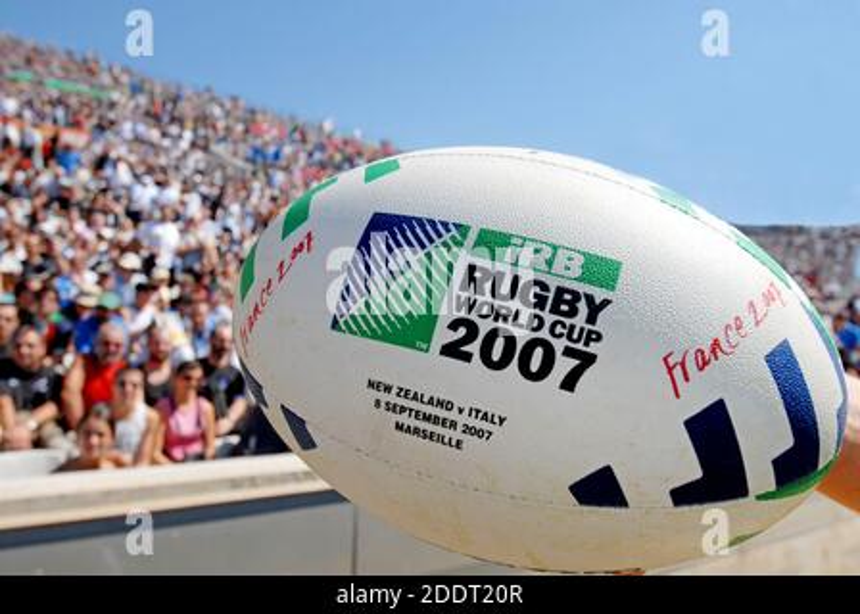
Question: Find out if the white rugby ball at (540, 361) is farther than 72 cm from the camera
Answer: no

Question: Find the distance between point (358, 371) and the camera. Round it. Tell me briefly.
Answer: 53 cm or so.

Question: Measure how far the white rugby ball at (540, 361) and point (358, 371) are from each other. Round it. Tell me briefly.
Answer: Looks like 8 cm.

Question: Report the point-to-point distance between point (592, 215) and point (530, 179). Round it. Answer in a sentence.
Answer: The distance is about 4 cm.

